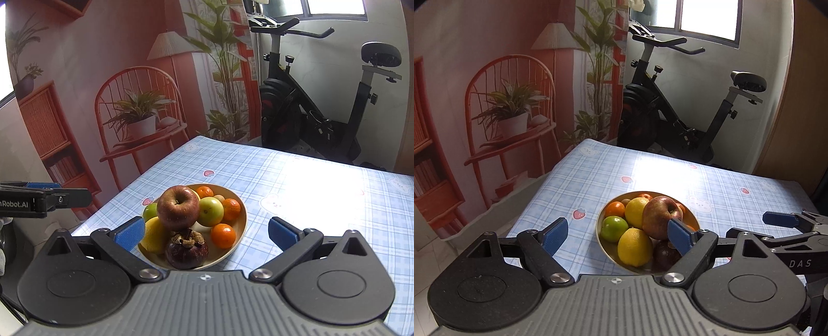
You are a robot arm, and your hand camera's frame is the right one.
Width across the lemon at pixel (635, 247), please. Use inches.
About 2.1 in.

